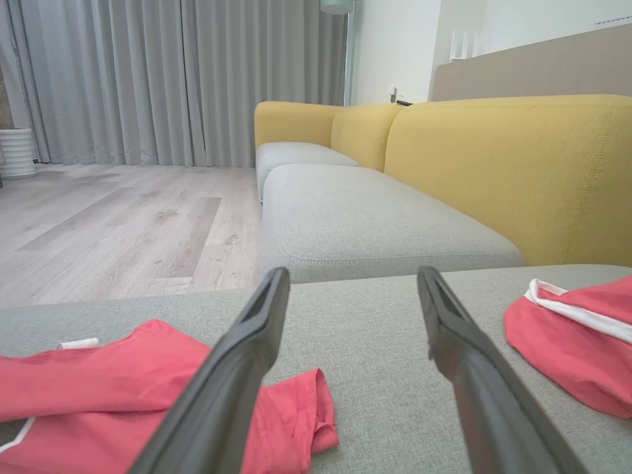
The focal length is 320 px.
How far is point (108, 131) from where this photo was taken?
3.246 meters

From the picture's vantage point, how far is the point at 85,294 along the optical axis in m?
1.073

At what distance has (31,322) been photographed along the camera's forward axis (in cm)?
33.3

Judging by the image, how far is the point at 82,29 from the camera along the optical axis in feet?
9.631

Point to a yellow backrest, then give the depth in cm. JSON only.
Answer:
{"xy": [521, 178], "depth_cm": 75.9}

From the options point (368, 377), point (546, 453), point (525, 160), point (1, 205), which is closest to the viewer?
point (546, 453)

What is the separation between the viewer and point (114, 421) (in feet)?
0.588

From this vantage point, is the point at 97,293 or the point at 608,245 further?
the point at 97,293

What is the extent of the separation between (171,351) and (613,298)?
360 mm

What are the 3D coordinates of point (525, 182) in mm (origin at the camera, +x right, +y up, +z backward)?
(517, 138, -746)

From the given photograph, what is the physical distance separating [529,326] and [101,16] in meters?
3.909

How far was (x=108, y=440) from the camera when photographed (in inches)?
6.54

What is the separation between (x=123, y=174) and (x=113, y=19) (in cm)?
137.0

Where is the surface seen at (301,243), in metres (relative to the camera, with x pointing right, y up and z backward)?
(-0.026, -0.014, -0.631)

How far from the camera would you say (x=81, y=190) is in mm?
2321

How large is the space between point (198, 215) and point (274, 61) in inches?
84.50

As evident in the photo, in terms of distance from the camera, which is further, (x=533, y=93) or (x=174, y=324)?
(x=533, y=93)

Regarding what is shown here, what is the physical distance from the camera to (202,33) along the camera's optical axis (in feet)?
10.222
